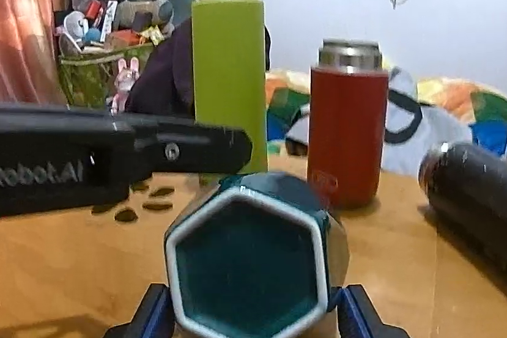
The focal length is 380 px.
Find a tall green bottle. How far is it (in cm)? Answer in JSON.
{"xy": [228, 13], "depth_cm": 27.3}
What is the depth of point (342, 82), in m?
0.26
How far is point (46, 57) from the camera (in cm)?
170.6
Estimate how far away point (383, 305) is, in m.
0.19
